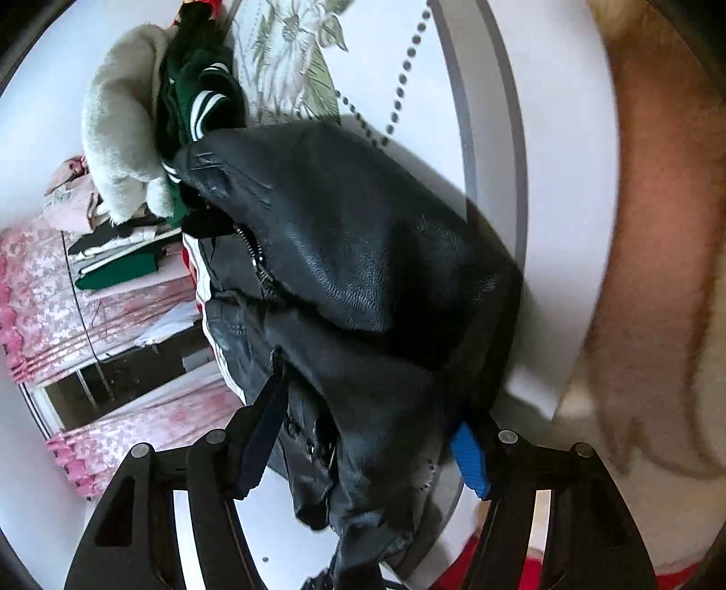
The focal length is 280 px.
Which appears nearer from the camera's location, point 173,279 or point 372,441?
point 372,441

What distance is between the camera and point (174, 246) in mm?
1479

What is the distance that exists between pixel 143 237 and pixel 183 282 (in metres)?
0.482

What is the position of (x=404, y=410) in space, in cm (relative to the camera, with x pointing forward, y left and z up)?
(7.8, -1.3, -3.2)

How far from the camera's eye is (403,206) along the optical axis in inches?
3.00

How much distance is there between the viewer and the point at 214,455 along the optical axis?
0.207ft

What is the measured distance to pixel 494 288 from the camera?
0.072 metres

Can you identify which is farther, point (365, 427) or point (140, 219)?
point (140, 219)

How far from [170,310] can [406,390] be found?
205.2cm

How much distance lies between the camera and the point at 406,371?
0.080 metres

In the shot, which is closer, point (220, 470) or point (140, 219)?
point (220, 470)

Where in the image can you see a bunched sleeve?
(363, 282)

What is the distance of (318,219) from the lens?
0.289ft

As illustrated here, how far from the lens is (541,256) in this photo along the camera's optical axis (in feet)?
0.208

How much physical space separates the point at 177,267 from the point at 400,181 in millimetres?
1867

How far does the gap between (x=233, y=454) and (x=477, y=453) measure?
7.4 cm

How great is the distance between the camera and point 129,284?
1.320m

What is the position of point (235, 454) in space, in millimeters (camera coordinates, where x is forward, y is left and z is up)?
(67, 37, -45)
